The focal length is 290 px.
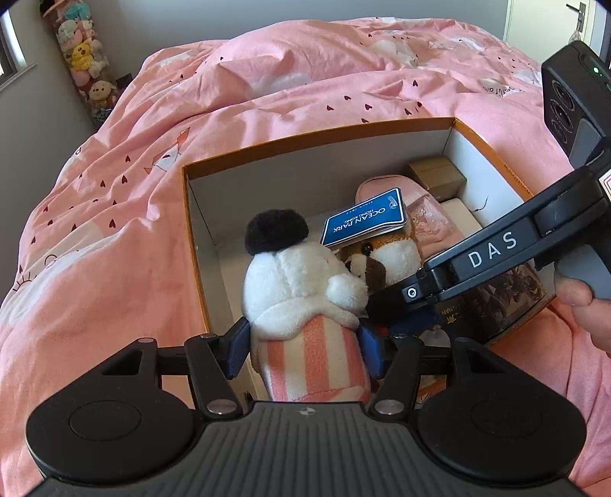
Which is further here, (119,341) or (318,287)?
(119,341)

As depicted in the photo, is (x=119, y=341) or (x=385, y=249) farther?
(x=119, y=341)

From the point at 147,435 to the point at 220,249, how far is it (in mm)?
262

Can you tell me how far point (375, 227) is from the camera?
0.552 feet

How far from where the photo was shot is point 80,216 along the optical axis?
0.32 metres

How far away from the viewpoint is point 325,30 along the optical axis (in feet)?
1.60

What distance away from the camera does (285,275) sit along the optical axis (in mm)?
135

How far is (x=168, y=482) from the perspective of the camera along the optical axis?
0.116ft

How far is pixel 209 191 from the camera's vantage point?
0.775 feet

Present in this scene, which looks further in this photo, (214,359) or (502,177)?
(502,177)

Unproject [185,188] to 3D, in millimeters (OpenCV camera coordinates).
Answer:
(-92, -51, 198)

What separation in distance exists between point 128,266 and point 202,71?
0.45 metres

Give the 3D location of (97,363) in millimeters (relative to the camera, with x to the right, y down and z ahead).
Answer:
(-154, 79, 157)

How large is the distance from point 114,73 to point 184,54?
1255mm

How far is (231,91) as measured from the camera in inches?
19.03

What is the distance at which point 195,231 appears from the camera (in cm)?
19.6

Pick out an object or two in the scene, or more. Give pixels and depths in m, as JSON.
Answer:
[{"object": "orange box", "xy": [306, 137], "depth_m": 0.230}, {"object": "pink duvet", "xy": [114, 214], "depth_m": 0.327}, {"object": "blue Ocean Park tag", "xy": [362, 222], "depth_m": 0.177}, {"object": "white plush dog", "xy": [298, 283], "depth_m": 0.132}]
